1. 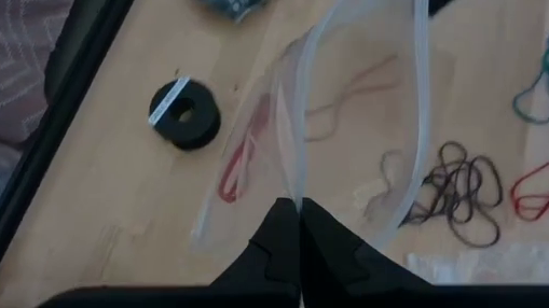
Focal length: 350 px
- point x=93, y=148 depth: 37.1 cm
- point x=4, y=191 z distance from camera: 33.9 cm
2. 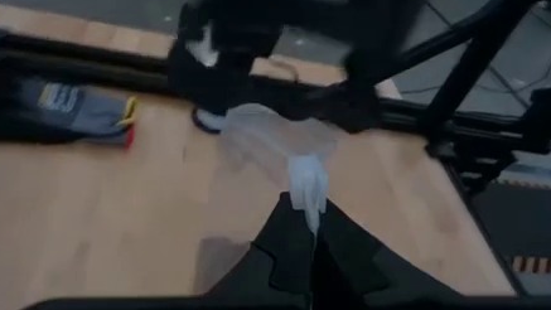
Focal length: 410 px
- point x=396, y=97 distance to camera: 77.5 cm
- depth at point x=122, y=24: 212.8 cm
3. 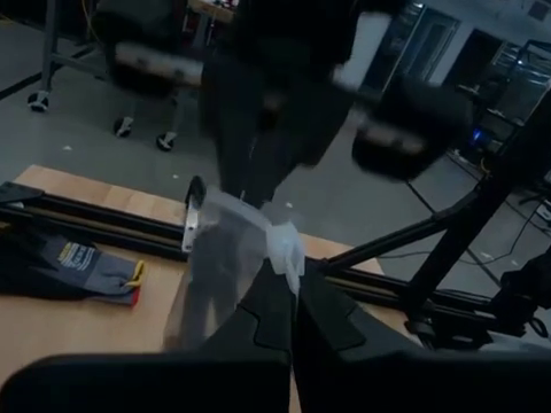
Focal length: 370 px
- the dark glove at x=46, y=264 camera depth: 47.1 cm
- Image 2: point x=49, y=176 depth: 44.6 cm
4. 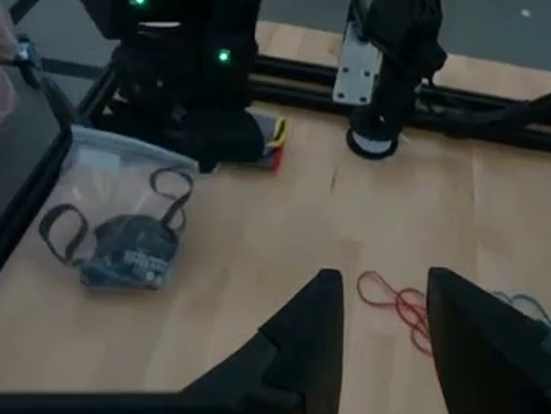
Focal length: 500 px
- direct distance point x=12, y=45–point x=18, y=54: 19.4 cm
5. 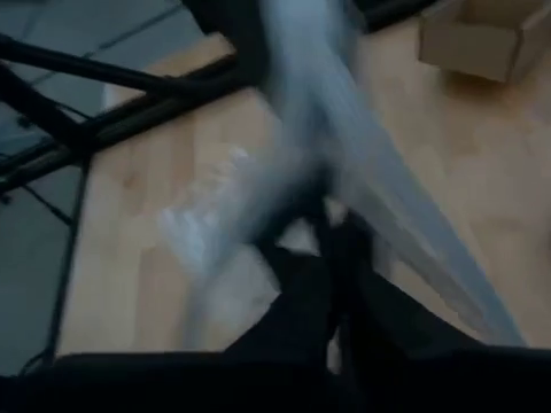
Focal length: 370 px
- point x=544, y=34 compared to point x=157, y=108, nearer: point x=544, y=34
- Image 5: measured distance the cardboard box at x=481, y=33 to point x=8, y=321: 191.2 cm
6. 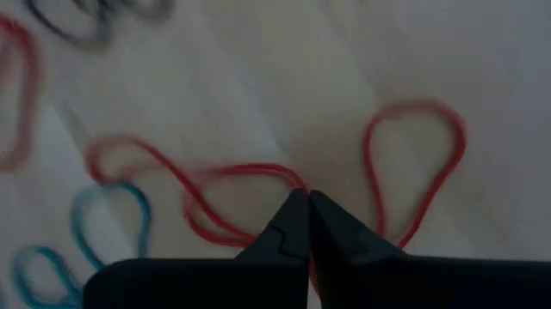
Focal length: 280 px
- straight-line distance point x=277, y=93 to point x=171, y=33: 5.5 cm
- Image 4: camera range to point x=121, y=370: 45.3 cm
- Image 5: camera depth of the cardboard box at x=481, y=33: 35.3 cm
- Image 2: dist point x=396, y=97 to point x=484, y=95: 234.2 cm
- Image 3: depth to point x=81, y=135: 244.2 cm
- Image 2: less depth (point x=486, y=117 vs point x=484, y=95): point x=486, y=117
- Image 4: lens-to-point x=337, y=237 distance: 53.6 cm
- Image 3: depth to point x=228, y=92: 16.9 cm
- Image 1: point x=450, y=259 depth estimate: 33.6 cm
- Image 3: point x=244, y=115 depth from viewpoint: 16.8 cm
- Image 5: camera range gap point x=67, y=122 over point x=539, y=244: 29.7 cm
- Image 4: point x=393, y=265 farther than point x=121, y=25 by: 15.9 cm
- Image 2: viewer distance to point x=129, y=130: 51.0 cm
